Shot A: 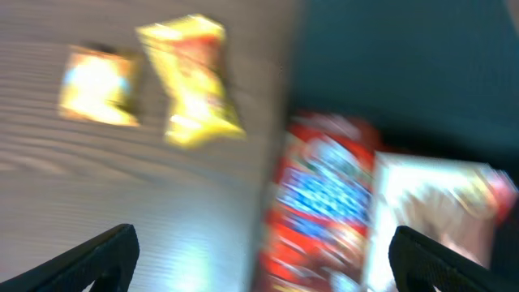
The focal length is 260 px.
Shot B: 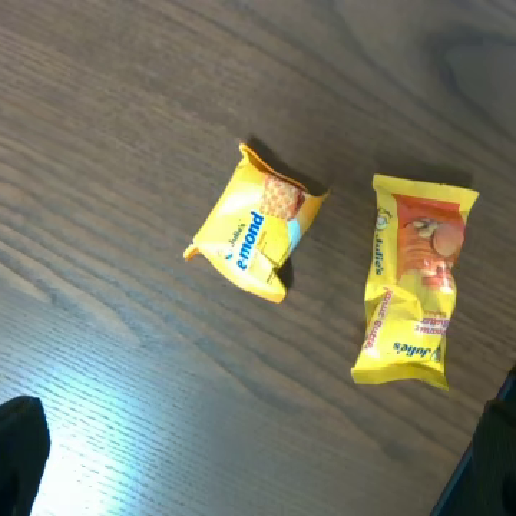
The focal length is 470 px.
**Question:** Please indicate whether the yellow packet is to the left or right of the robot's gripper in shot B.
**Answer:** right

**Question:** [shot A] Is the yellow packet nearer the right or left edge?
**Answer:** left

